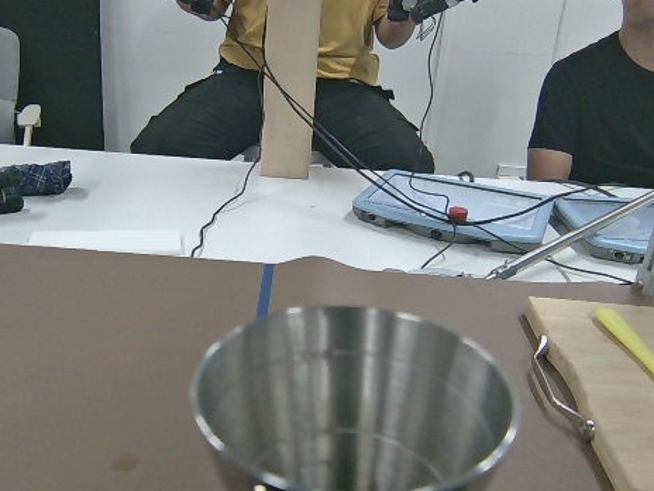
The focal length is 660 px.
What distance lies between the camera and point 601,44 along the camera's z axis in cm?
154.2

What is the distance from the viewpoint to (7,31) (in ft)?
7.00

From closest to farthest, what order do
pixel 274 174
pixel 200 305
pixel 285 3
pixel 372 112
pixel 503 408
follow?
pixel 503 408 < pixel 200 305 < pixel 285 3 < pixel 274 174 < pixel 372 112

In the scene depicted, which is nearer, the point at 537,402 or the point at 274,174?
the point at 537,402

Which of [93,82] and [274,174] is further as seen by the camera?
[93,82]

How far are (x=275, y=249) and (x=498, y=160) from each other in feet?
6.09

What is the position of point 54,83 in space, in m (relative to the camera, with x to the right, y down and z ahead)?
(-0.976, -0.578, 2.267)

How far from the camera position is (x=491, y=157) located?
8.558 ft

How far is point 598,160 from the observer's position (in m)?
1.52

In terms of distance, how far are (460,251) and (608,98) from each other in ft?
2.44

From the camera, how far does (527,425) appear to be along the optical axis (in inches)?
18.36

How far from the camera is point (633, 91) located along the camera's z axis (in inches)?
58.49

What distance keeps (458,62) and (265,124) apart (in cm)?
145.9

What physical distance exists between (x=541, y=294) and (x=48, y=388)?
45.0cm

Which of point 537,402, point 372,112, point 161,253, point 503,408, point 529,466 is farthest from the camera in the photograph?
point 372,112

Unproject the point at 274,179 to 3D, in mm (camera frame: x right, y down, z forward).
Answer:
(-100, -125, 1238)

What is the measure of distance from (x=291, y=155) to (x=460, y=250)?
399 millimetres

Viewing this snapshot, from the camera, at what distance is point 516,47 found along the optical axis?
8.018 feet

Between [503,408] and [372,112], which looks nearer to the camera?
[503,408]

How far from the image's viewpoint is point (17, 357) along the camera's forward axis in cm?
48.1

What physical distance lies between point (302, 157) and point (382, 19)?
56.4 centimetres

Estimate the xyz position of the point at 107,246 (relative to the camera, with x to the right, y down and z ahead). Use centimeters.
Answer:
(-30.3, 0.1, 88.9)

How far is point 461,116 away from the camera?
253.9 centimetres
